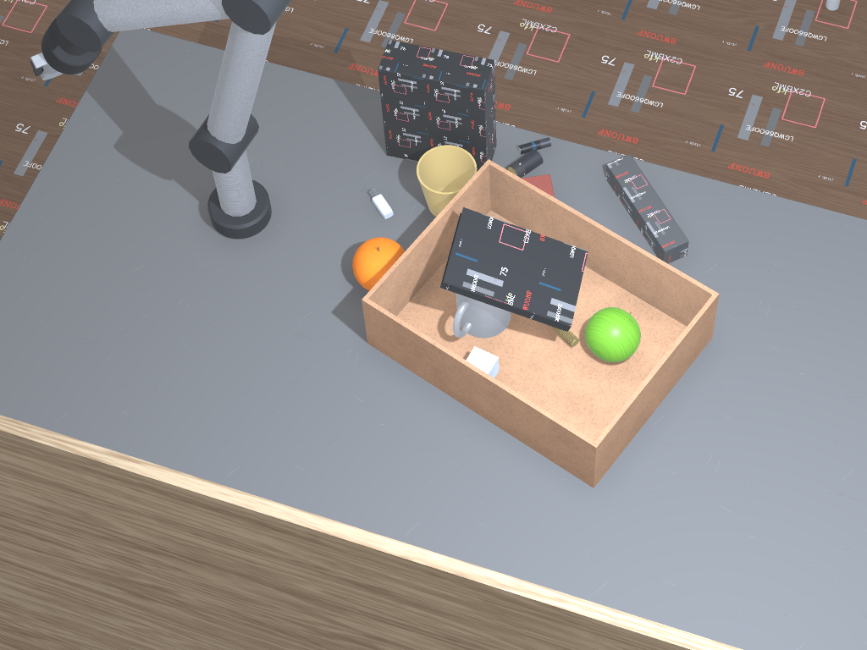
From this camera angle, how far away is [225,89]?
2.63 meters

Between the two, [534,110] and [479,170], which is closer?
[479,170]

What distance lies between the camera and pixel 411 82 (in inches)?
111.48

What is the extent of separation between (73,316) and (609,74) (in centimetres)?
159.6

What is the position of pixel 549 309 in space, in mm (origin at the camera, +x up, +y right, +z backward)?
(22, 163, -2717)

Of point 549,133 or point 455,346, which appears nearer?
point 455,346

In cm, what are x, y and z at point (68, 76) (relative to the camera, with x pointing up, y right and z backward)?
(53.1, -78.0, -414.7)

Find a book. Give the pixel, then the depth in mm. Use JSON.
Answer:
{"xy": [515, 269], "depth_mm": 2733}

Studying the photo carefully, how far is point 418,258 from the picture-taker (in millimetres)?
2805

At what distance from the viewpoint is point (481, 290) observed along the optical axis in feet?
8.87

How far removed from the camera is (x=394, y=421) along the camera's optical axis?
2.76 m

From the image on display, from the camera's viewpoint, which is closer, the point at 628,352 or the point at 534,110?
the point at 628,352

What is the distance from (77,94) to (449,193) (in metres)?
1.51

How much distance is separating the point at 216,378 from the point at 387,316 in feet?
0.93

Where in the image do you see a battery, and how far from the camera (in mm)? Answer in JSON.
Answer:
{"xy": [526, 163], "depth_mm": 2957}

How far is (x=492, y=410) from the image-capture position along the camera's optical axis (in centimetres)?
272.1

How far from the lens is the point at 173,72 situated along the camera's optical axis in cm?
311.1

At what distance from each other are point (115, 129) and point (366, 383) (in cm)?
61.9

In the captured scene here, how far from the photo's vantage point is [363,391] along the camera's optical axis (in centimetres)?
278.9
